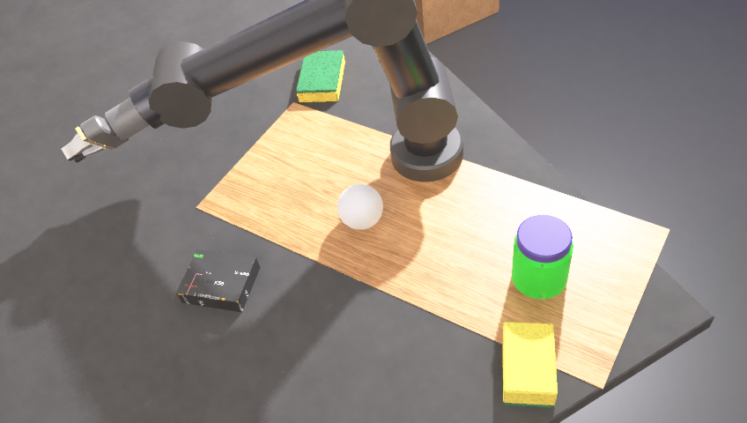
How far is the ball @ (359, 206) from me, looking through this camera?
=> 38.4 inches
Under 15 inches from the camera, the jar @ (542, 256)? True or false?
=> false
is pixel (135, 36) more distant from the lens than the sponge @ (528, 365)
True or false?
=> true
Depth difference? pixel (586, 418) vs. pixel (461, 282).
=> 23.1 inches
